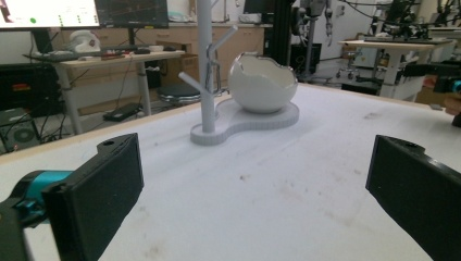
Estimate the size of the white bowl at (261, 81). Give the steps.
Physical size ≈ 12.3 cm
Opposite edges: (229, 70), (290, 99)
Apparent size = √((290 - 229)² + (99 - 70)²) = 68 px
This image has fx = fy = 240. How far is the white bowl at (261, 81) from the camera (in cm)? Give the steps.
Depth = focal length · physical size / apparent size = 240 · 12.3 / 68 = 43.4 cm
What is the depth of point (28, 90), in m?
1.93
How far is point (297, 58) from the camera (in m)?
3.82
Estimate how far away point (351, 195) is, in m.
0.25
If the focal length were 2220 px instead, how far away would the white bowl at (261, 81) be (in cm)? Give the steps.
Depth = focal length · physical size / apparent size = 2220 · 12.3 / 68 = 401.6 cm
